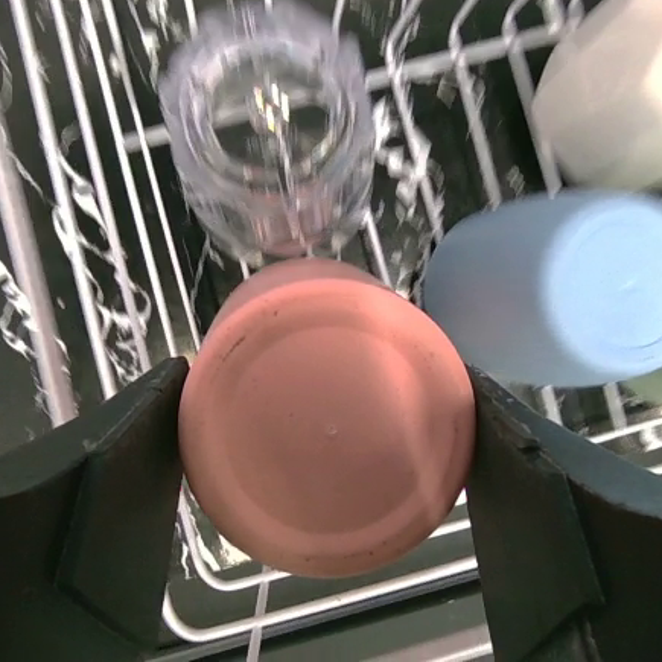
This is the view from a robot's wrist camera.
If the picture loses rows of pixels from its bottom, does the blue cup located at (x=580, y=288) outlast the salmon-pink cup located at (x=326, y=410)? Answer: yes
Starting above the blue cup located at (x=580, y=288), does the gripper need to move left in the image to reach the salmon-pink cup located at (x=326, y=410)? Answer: yes
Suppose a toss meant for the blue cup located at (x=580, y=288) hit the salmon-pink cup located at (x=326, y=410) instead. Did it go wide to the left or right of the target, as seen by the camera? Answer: left
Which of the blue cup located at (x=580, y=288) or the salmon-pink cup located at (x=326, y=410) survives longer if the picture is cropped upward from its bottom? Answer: the blue cup
